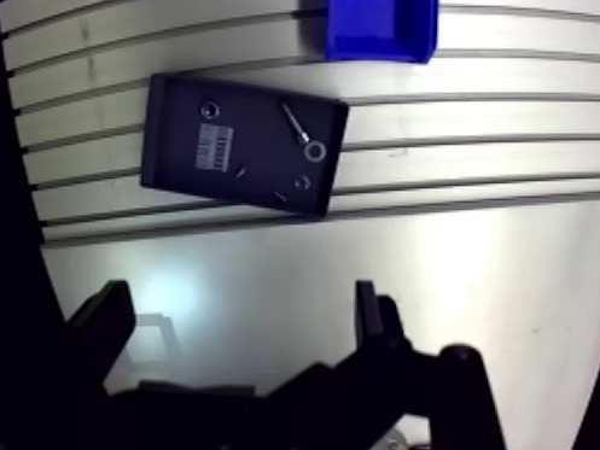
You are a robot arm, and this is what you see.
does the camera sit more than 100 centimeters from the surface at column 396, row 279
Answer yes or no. No
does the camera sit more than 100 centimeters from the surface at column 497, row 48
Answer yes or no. No
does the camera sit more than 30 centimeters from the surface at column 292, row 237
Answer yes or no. Yes
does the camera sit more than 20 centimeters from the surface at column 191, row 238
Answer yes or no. Yes
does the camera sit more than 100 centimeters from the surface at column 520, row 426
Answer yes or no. No
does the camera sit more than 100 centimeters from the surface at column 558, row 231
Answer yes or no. No
